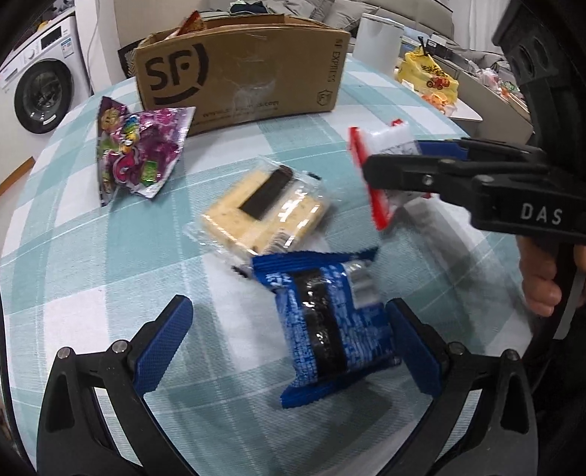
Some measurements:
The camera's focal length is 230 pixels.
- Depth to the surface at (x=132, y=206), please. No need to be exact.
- 166 millimeters
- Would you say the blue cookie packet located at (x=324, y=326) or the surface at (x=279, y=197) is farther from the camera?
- the surface at (x=279, y=197)
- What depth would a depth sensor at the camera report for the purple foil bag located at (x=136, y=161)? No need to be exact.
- 150 millimeters
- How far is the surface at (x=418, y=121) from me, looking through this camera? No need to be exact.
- 285 millimeters
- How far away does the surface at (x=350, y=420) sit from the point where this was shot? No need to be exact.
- 102 millimeters
